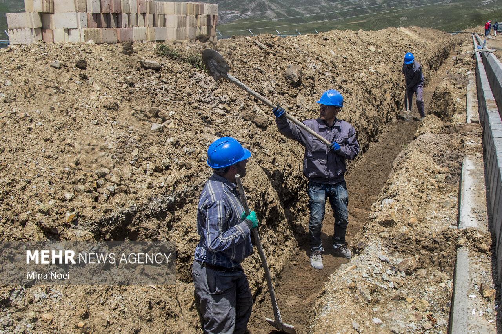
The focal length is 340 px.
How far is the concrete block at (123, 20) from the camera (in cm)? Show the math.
Endpoints: (123, 13), (123, 27)
Physical span ≈ 26.6 cm
Span in pixels = 27 - 13 = 14 px
Depth = focal length · physical span / span in pixels = 340 · 26.6 / 14 = 646.0 cm
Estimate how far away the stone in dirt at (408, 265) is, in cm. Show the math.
Endpoints: (398, 265), (416, 265)
Physical span ≈ 18.4 cm
Span in pixels = 416 - 398 = 18 px
Depth = focal length · physical span / span in pixels = 340 · 18.4 / 18 = 347.6 cm
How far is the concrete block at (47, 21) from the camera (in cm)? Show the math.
Endpoints: (47, 13), (47, 29)
Physical span ≈ 25.9 cm
Span in pixels = 29 - 13 = 16 px
Depth = focal length · physical span / span in pixels = 340 · 25.9 / 16 = 550.4 cm
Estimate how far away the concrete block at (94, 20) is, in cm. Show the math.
Endpoints: (94, 13), (94, 28)
Physical span ≈ 25.4 cm
Span in pixels = 28 - 13 = 15 px
Depth = focal length · physical span / span in pixels = 340 · 25.4 / 15 = 575.7 cm
